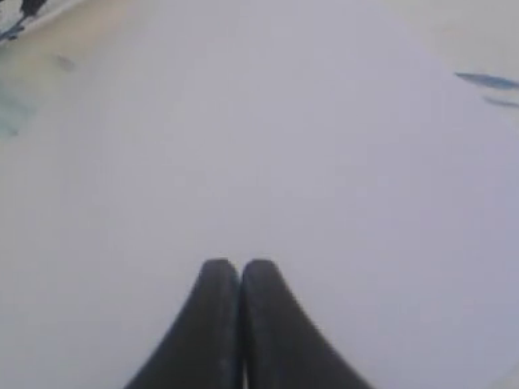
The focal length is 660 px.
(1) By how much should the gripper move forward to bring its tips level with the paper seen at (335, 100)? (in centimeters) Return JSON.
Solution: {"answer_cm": 12.7}
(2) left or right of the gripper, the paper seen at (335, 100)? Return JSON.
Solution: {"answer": "right"}
